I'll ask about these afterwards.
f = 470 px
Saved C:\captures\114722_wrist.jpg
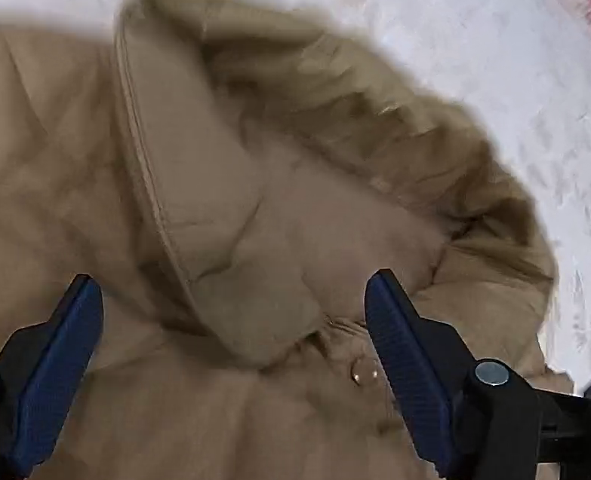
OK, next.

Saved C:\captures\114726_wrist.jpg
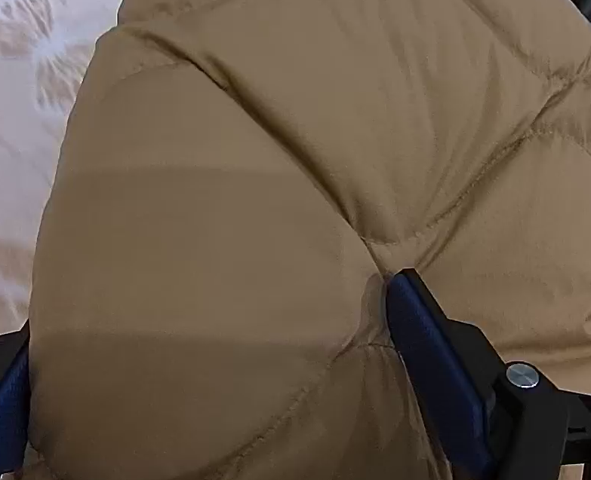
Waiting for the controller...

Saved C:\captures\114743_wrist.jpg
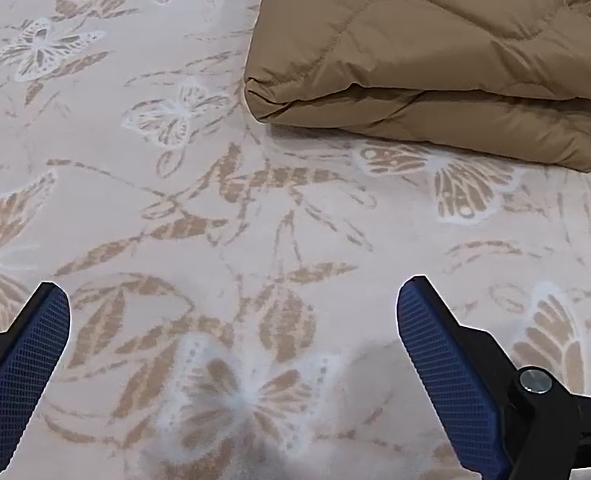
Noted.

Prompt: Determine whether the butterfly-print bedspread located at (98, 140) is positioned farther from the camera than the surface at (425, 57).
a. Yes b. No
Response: a

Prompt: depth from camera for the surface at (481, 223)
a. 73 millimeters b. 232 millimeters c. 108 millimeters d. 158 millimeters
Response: b

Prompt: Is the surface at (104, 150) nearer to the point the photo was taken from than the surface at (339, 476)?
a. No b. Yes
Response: a

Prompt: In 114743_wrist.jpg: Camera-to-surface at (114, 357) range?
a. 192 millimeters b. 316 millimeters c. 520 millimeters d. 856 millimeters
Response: a

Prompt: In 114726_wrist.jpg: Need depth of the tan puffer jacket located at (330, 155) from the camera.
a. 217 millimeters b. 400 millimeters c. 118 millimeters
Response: c

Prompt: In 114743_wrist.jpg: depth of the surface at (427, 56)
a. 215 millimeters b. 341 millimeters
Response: a

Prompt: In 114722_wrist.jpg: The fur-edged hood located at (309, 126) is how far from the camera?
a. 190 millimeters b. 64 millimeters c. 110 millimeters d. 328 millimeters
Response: a

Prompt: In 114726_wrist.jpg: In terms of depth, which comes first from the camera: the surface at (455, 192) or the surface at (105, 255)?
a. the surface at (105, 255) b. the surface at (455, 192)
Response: a

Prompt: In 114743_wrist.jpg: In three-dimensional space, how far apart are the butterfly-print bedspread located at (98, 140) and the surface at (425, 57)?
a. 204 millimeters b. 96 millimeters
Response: a

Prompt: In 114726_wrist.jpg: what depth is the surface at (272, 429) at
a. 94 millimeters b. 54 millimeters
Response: a

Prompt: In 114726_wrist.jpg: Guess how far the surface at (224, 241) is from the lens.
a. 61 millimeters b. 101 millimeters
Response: b

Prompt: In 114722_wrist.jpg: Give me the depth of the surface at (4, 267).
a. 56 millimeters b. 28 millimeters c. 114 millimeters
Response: c

